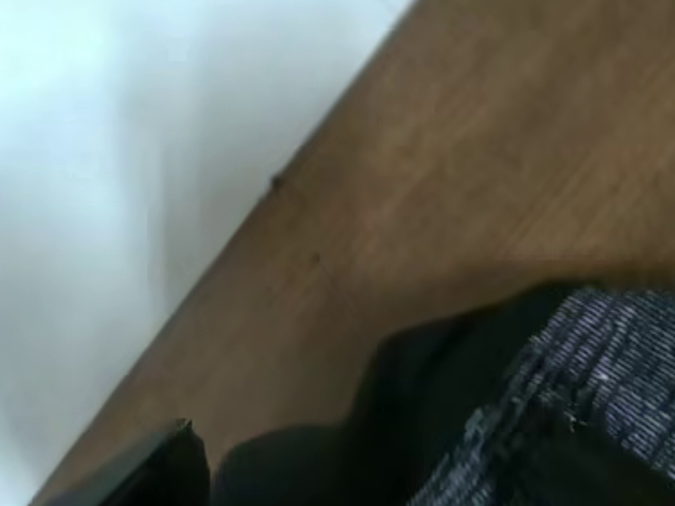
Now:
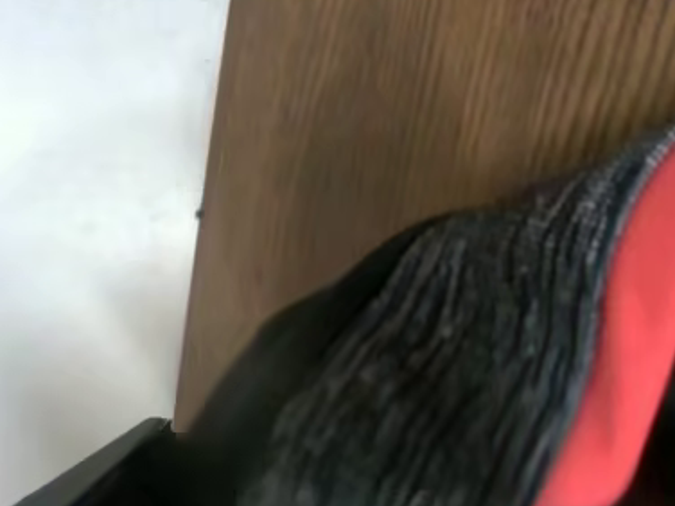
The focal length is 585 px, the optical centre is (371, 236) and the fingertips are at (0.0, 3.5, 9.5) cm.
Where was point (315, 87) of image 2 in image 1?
[457, 131]
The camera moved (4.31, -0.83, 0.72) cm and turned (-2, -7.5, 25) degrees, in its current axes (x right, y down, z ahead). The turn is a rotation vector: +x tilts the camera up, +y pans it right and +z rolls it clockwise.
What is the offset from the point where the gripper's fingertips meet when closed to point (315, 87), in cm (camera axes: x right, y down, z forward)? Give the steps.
Match in image 1: (457, 131)
Lens distortion: small
With the camera's turn undone = (457, 131) rotated by (2, 7.5, -25) degrees = (476, 64)
Shift in x = 476 − 315 = 161 px
Pixels from centre = 476 − 371 = 105 px
Depth = (focal length × move right − pixels from centre × move ahead) / shift = (585 × 4.31 − 105 × 0.72) / 161 = (2521.35 − 75.6) / 161 = 2445.75 / 161 = 15.2 cm
Right of the camera = (x − centre x) × depth / focal length = (315 − 371) × 15.2 / 585 = -1.5 cm
Down from the camera = (y − centre y) × depth / focal length = (87 − 236) × 15.2 / 585 = -3.9 cm
Offset = (right, down, depth) − fingertips = (-1.5, -3.9, 15.2) − (0.0, 3.5, 9.5) = (-1.5, -7.4, 5.7) cm
Between the fingers? no
